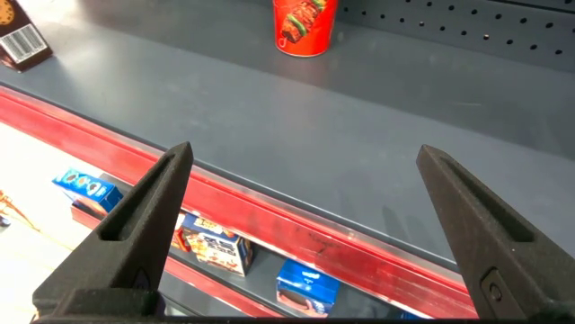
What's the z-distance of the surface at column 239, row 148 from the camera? 9.8 inches
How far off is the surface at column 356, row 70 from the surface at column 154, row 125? 8.5 inches
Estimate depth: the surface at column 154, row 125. 10.3 inches
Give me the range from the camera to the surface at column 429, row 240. 7.9 inches
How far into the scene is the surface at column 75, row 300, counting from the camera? 2.3 inches
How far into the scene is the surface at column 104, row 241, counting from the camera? 2.9 inches
